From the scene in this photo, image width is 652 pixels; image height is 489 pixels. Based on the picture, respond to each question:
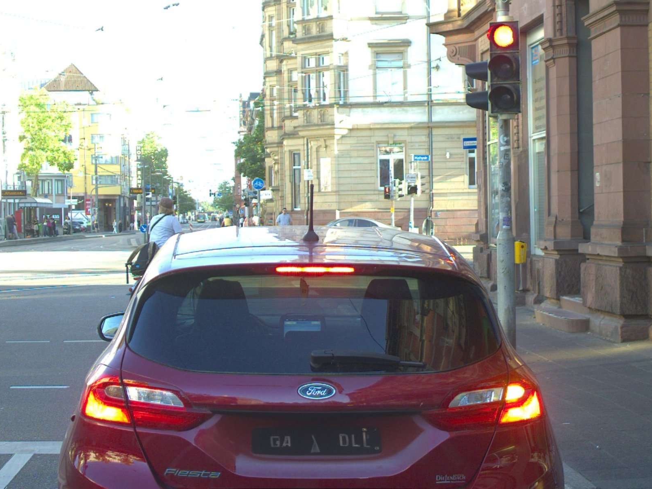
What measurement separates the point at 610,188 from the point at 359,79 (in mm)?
47637

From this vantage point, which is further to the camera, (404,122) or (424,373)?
(404,122)

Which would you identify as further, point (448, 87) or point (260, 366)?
point (448, 87)

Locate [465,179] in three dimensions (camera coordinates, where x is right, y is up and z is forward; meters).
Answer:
(6.25, 2.89, 62.46)

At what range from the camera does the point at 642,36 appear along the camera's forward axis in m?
14.6

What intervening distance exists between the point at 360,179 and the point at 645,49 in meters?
48.3

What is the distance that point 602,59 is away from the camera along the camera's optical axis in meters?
17.4

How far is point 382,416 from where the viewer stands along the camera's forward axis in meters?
4.23

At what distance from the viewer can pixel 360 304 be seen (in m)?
4.40

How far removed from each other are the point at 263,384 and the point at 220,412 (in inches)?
6.0

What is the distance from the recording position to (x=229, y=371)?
4.33m

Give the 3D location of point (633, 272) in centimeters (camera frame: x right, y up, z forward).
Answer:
(318, -29, 1450)

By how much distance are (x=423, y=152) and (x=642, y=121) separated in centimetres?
4814

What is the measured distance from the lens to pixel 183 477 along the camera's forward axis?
424 cm

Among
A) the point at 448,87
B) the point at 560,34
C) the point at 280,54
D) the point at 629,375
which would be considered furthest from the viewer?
the point at 280,54

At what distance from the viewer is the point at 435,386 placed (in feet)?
14.0

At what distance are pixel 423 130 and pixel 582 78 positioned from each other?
45.5m

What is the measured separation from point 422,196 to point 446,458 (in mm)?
58686

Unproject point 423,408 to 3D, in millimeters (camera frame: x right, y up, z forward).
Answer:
(296, -493, 4243)

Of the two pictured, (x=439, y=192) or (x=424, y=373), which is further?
(x=439, y=192)

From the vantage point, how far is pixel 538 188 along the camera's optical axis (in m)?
19.9

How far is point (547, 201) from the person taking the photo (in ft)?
65.1

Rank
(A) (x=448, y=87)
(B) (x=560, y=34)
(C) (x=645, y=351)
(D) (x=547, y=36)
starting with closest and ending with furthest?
(C) (x=645, y=351)
(B) (x=560, y=34)
(D) (x=547, y=36)
(A) (x=448, y=87)
